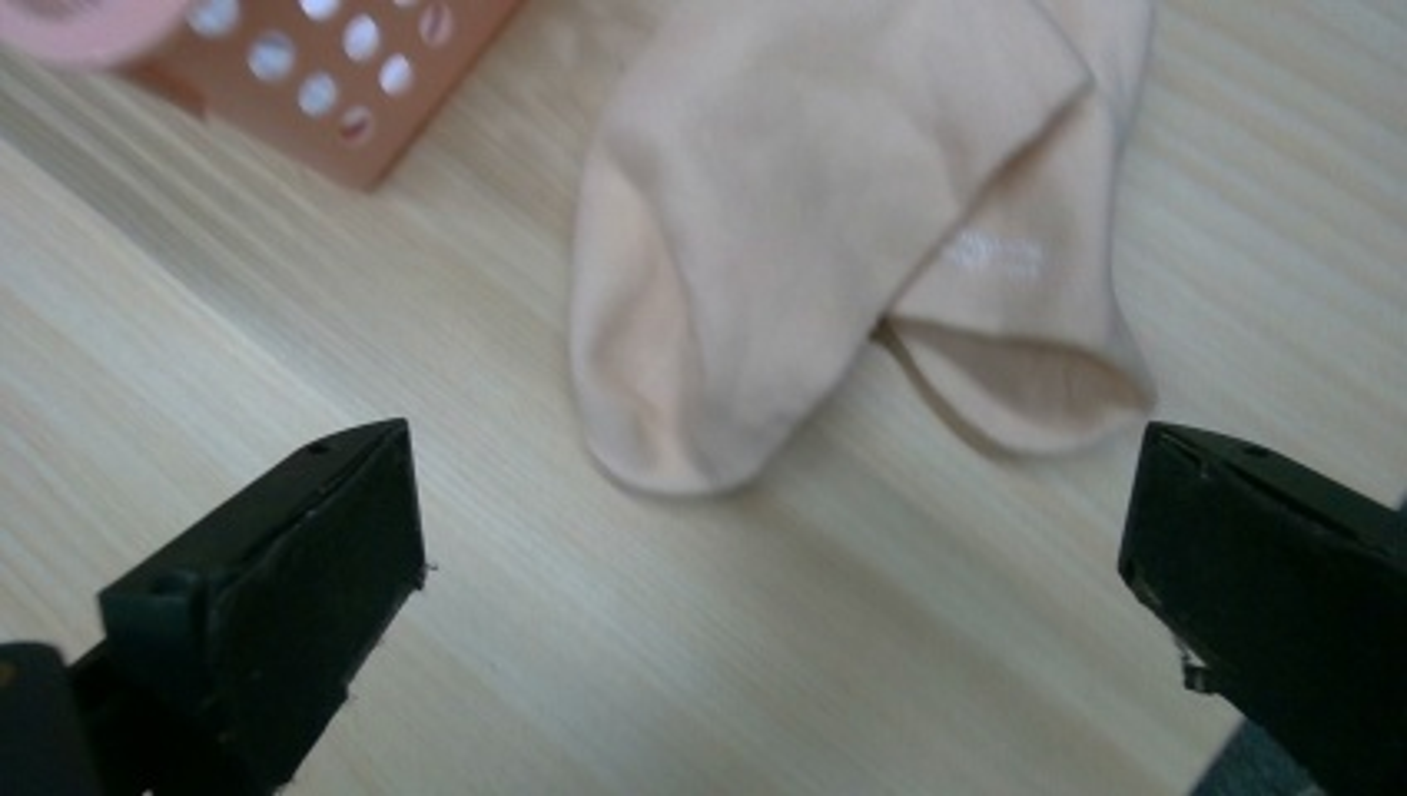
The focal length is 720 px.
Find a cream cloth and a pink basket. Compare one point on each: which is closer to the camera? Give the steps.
Cream cloth: at (817, 124), depth: about 18.2 cm
Pink basket: at (330, 74), depth: about 15.0 cm
Compare the depths: 15.0 < 18.2
Closer to the camera: pink basket
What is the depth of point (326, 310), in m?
0.19
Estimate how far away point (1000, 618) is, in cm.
17.2
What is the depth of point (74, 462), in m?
0.19
